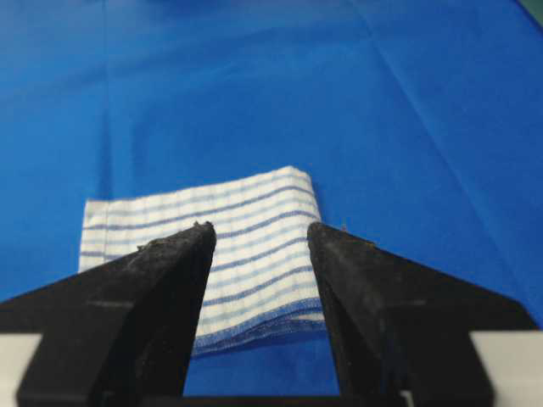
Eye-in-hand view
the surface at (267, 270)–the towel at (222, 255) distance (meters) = 0.038
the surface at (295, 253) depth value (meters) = 0.373
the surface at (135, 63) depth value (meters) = 0.588
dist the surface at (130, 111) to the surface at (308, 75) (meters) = 0.176
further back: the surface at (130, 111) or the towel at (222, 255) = surface at (130, 111)
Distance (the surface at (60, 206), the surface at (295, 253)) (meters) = 0.207
